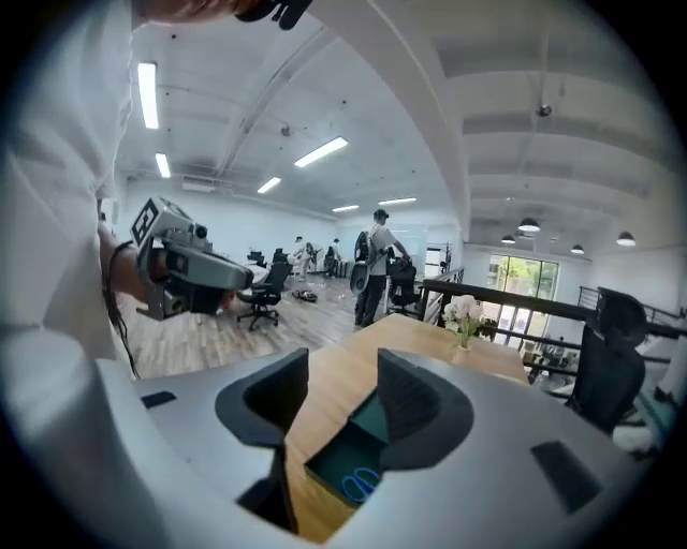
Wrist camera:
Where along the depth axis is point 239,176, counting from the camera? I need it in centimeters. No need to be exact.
Looks like 402 cm.
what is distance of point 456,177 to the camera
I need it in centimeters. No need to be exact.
Approximately 150 cm.
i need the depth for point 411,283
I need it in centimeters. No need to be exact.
That's 255 cm.
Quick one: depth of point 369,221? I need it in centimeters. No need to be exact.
Depth: 573 cm.
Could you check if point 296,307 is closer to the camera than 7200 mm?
Yes.
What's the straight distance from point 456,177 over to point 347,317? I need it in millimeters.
Just about 2627 mm.
